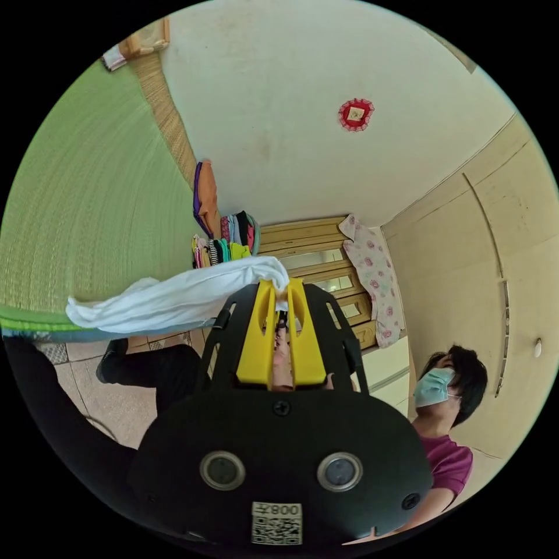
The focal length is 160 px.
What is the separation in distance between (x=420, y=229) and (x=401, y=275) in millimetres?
1080

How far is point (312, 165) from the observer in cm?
140.3

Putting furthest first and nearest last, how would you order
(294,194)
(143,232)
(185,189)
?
1. (294,194)
2. (185,189)
3. (143,232)

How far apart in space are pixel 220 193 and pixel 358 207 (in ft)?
6.872

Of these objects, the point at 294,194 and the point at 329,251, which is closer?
the point at 294,194

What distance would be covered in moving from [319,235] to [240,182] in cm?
144.2

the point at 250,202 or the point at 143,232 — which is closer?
the point at 143,232

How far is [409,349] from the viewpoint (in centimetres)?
221.5

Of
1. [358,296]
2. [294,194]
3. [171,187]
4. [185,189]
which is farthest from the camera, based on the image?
[358,296]

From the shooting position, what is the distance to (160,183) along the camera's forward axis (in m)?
0.567

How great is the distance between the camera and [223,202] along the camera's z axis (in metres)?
1.733

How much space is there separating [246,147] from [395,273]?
356.4 cm

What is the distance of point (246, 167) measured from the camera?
1301 millimetres

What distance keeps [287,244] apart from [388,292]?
174.4 centimetres

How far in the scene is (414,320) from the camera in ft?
8.540

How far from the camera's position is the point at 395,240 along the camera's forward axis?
2.916m

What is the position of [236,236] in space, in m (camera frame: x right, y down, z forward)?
(-0.506, -0.524, 1.789)

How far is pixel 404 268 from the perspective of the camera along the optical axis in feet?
9.206

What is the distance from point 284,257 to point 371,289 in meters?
1.395

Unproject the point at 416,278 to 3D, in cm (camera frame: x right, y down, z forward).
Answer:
(263.4, -7.6, 252.7)

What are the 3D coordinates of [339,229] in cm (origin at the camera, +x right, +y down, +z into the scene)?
(94.3, -85.4, 247.3)

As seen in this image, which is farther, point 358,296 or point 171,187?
point 358,296

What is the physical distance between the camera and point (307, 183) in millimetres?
1691
